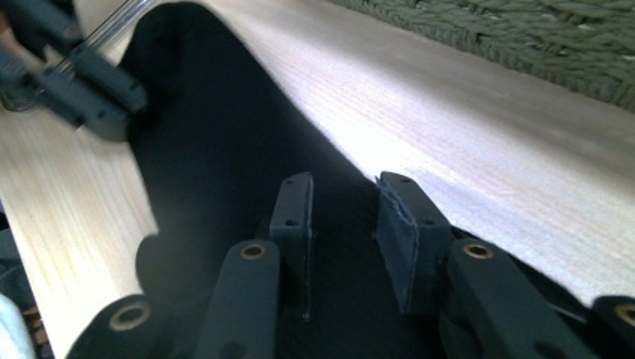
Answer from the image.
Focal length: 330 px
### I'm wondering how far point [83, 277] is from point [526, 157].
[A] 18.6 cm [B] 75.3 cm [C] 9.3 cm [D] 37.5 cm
A

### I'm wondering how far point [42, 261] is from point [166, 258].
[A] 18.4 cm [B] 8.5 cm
B

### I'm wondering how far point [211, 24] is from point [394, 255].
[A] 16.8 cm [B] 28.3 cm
A

